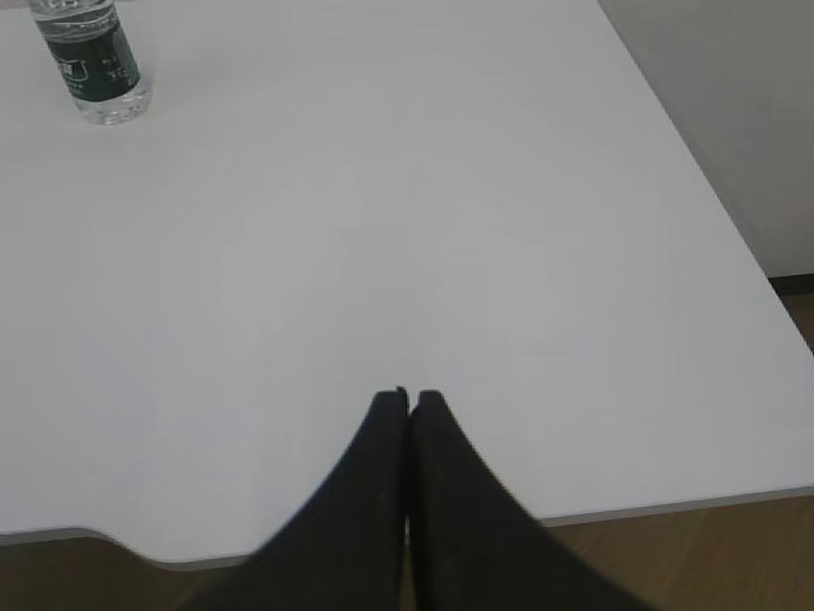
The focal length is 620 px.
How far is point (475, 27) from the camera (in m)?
0.642
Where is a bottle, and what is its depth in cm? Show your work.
Pixel: (90, 61)
Edge pixels: (59, 68), (126, 40)
Span in pixels = √((126 − 59)² + (68 − 40)²) = 73 px
True span ≈ 5.7 cm
Depth = focal length × true span / span in pixels = 620 × 5.7 / 73 = 48.4 cm
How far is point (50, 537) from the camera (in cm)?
33.5
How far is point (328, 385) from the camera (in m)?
0.384
